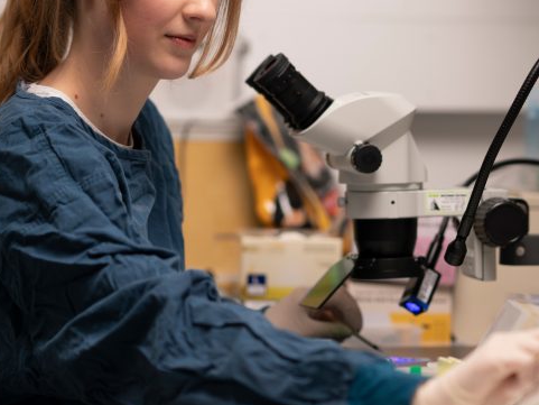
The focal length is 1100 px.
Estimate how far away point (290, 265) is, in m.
2.422
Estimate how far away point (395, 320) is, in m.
2.195
